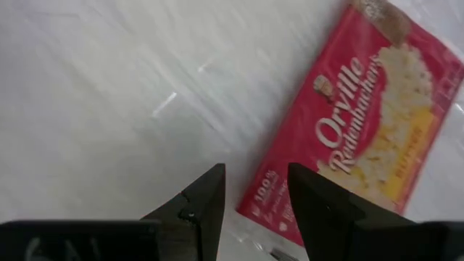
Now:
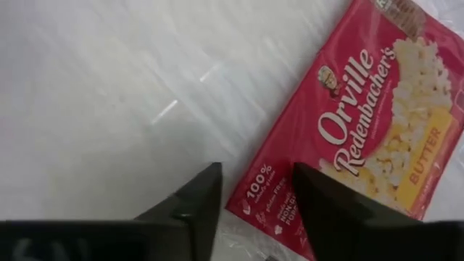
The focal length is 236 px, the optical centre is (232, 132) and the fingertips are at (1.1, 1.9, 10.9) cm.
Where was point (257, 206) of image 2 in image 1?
[264, 208]
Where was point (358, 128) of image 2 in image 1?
[350, 131]
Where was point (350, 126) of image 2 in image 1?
[344, 129]
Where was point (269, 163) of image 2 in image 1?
[273, 168]
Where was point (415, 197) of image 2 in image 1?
[400, 189]
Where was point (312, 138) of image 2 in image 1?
[310, 143]
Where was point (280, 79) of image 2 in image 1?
[275, 90]
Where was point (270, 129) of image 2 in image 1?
[272, 135]
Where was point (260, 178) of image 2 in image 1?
[266, 183]
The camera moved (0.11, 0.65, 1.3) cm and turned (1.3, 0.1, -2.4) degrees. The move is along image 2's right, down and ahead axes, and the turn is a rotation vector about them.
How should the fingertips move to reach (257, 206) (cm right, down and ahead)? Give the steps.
Same point in image 1: (264, 208)
Lens distortion: small
Without the rotation = (264, 208) rotated by (-1.3, -0.1, 2.4) degrees = (260, 215)
Shift in y = 215 - 206 = 9 px, too small to triangulate
Depth ≈ 9.2 cm
Right of the camera = (x - centre x) · depth / focal length = (257 - 232) · 9.2 / 236 = 1.0 cm
Down from the camera = (y - centre y) · depth / focal length = (206 - 132) · 9.2 / 236 = 2.9 cm
From the fingertips = (right, down, depth) - fingertips = (1.0, 2.9, 9.2) - (1.1, 1.9, 10.9) = (-0.1, 1.0, -1.7) cm
Between the fingers? yes
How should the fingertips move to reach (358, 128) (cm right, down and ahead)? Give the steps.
Same point in image 1: (350, 131)
Lens distortion: small
Without the rotation = (350, 131) rotated by (-1.3, -0.1, 2.4) degrees = (349, 141)
Shift in y = 141 - 128 = 13 px
Pixels from centre = 141 - 132 = 9 px
Depth = (focal length · move down - pixels from centre · move ahead) / shift = (236 · 0.65 - 9 · 1.3) / 13 = (153.4 - 11.7) / 13 = 141.7 / 13 = 10.9 cm
Right of the camera = (x - centre x) · depth / focal length = (358 - 232) · 10.9 / 236 = 5.8 cm
Down from the camera = (y - centre y) · depth / focal length = (128 - 132) · 10.9 / 236 = -0.2 cm
From the fingertips = (right, down, depth) - fingertips = (5.8, -0.2, 10.9) - (1.1, 1.9, 10.9) = (4.7, -2.1, 0.0) cm
Between the fingers? no
